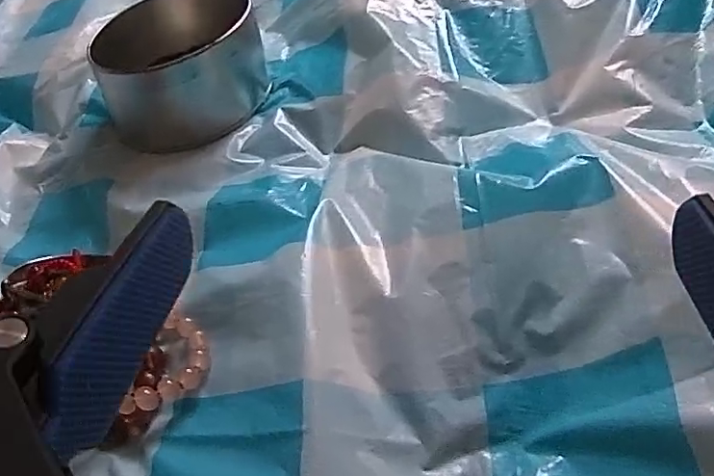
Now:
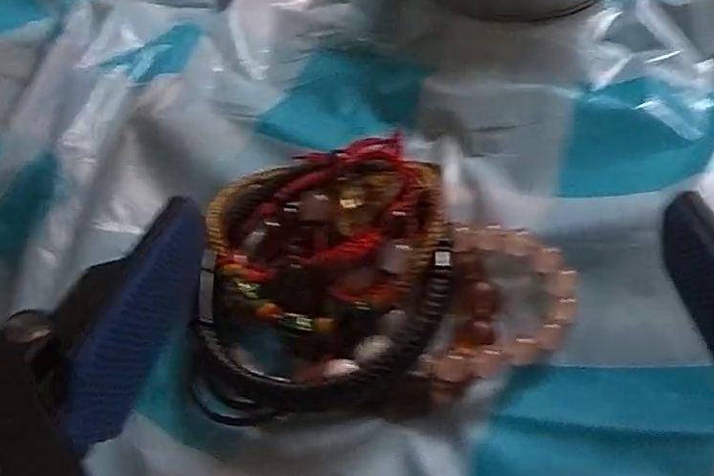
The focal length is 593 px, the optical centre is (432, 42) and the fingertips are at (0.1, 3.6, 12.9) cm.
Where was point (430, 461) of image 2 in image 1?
[127, 473]
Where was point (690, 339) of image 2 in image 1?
[283, 365]
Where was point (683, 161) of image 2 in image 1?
[289, 234]
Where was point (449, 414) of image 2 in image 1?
[139, 440]
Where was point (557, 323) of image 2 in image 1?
[192, 369]
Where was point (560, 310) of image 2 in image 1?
[196, 360]
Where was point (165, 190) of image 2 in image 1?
out of view
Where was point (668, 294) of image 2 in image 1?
[269, 336]
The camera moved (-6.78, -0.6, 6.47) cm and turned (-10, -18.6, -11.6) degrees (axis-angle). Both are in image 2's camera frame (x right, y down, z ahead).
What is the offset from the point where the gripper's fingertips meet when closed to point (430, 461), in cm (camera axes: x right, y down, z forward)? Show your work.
Same point in image 1: (127, 473)
Lens distortion: too large to triangulate
Depth by eye ≈ 11.2 cm
Right of the camera ≈ 0.0 cm
Down from the camera ≈ 9.7 cm
From the fingertips = (right, down, depth) - fingertips = (0.0, 9.7, 11.2) - (0.1, 3.6, 12.9) = (-0.1, 6.1, -1.7) cm
Would closing now pinch that exact spot? no
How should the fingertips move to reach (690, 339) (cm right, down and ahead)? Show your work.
Same point in image 1: (283, 365)
Lens distortion: too large to triangulate
Depth by eye ≈ 11.6 cm
Right of the camera ≈ 6.0 cm
Down from the camera ≈ 6.9 cm
From the fingertips = (right, down, depth) - fingertips = (6.0, 6.9, 11.6) - (0.1, 3.6, 12.9) = (5.9, 3.3, -1.3) cm
Would closing now pinch that exact spot? no
